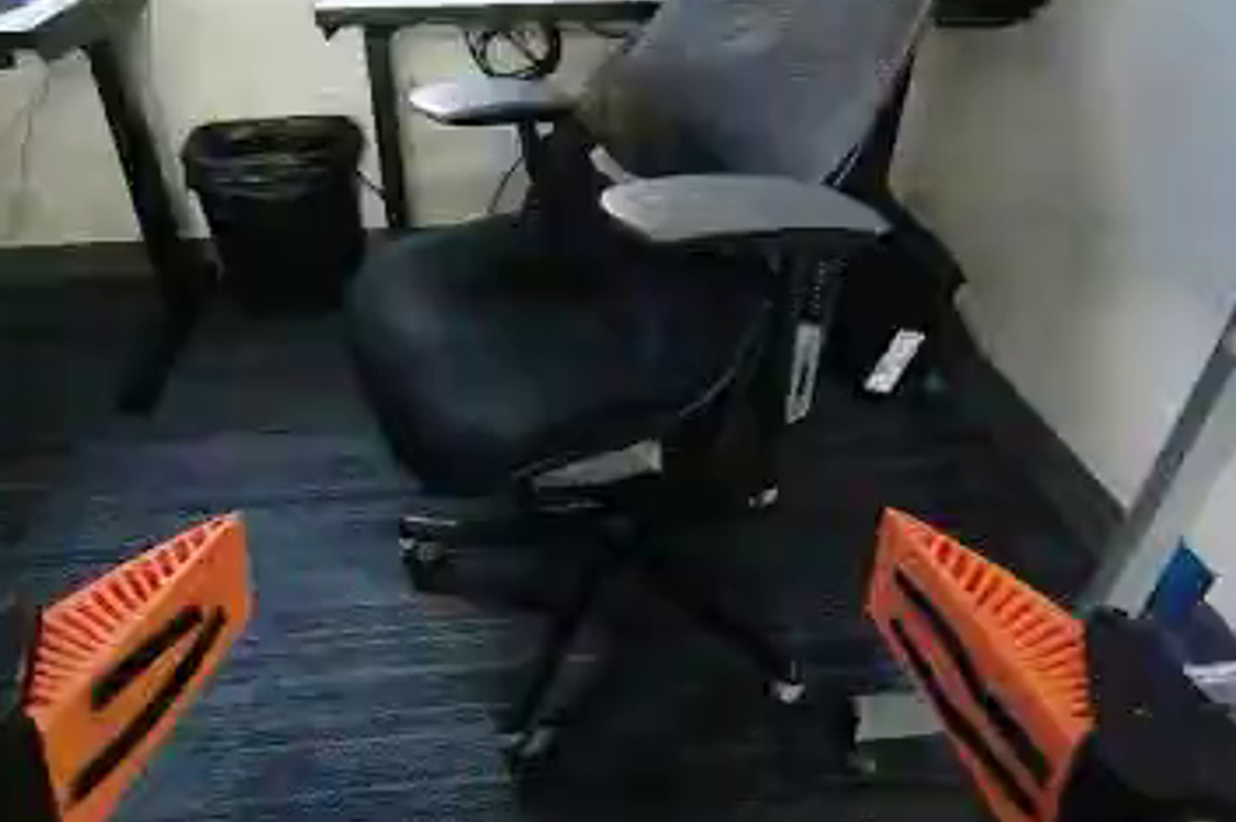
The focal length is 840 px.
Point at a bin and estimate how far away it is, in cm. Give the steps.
Location: (281, 211)
Edge pixels: (271, 117), (271, 313)
Apparent size = 313 - 117 = 196 px
Actual size ≈ 45.1 cm
Depth = focal length × actual size / apparent size = 840 × 45.1 / 196 = 193.3 cm
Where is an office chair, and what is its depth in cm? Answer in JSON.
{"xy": [568, 348], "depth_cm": 91.2}
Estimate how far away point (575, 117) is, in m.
1.12
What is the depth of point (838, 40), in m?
0.81
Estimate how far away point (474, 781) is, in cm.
105.2
